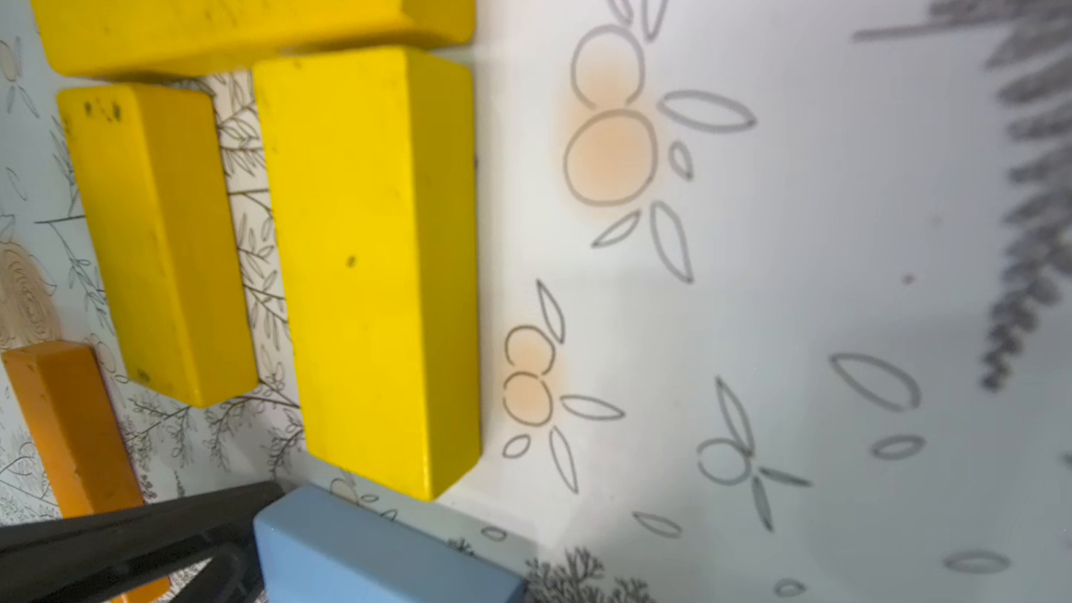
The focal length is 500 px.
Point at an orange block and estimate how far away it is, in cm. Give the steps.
Pixel: (55, 378)
Opposite edges: (34, 442), (113, 414)
Apparent span = sqrt((113 - 34)**2 + (442 - 414)**2) = 84 px
Actual span ~ 2.7 cm
Distance = focal length * actual span / apparent span = 500 * 2.7 / 84 = 16.1 cm
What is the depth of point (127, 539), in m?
0.100
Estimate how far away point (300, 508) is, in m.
0.111
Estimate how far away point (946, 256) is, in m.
0.053
